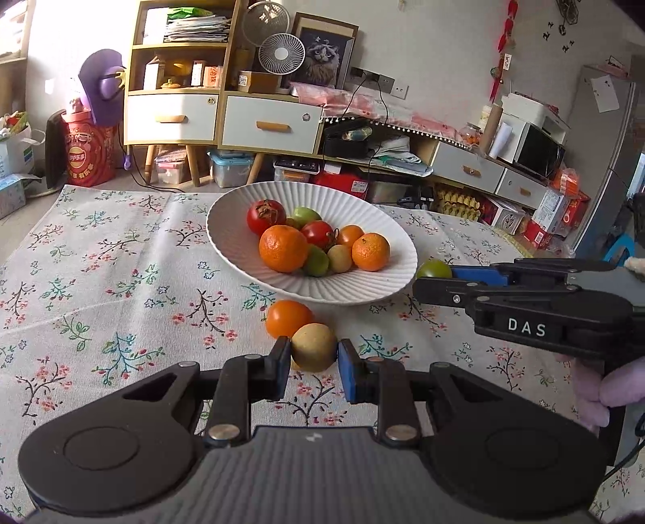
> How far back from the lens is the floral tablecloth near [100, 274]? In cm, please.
approximately 22.9 centimetres
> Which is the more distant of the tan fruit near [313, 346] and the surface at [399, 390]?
the tan fruit near [313, 346]
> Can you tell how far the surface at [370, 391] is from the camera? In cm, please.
approximately 9.7 centimetres
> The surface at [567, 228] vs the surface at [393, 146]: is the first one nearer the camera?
no
